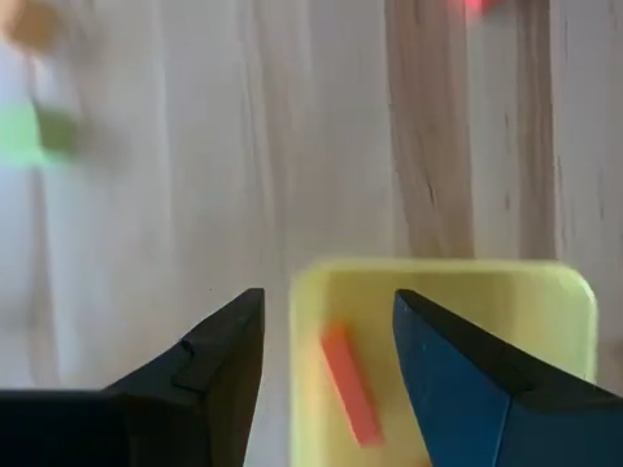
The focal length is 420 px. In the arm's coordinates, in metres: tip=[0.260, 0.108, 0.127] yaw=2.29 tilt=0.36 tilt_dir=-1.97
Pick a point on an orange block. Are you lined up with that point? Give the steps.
Orange block: at (336, 344)
Going straight down, the gripper lands at: (354, 264)
Gap right in the picture ≈ -0.009 m
Gap up in the picture ≈ -0.042 m
Picture right, in the arm's axes = (cos(yaw), sin(yaw)) = (cos(2.29), sin(2.29)) = (-0.659, 0.752)
Picture up, in the arm's axes = (-sin(yaw), cos(yaw)) = (-0.752, -0.659)
Move = gap right * picture right + gap up * picture up = -0.009 * (-0.659, 0.752) + (-0.042) * (-0.752, -0.659) = (0.038, 0.021) m
New position = tip + move = (0.260, 0.108) + (0.038, 0.021) = (0.298, 0.129) m
Distance to move = sqrt(0.038^2 + 0.021^2) = 0.043 m
Lined up (within 0.02 m)? 0.043 >= 0.02, so no
